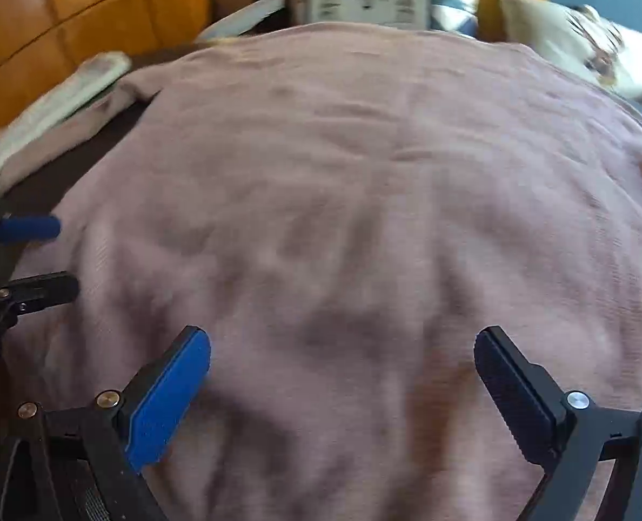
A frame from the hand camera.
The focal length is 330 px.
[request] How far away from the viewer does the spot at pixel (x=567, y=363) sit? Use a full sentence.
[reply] The spot at pixel (x=567, y=363) has a depth from the camera of 117 millimetres.
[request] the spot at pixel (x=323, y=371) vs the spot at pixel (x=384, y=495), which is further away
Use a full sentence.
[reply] From the camera's viewpoint, the farther of the spot at pixel (x=323, y=371) and the spot at pixel (x=384, y=495) is the spot at pixel (x=323, y=371).
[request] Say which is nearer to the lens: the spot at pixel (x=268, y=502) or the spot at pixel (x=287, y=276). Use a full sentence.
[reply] Of the spot at pixel (x=268, y=502) and the spot at pixel (x=287, y=276), the one in front from the camera's view is the spot at pixel (x=268, y=502).
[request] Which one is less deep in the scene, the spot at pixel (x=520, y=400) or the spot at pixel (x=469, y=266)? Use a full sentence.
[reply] Depth-wise, of the spot at pixel (x=520, y=400) and the spot at pixel (x=469, y=266), the nearer is the spot at pixel (x=520, y=400).
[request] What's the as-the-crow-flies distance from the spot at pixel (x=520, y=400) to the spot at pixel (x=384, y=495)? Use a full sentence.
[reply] The distance separating the spot at pixel (x=520, y=400) and the spot at pixel (x=384, y=495) is roughly 62 millimetres.
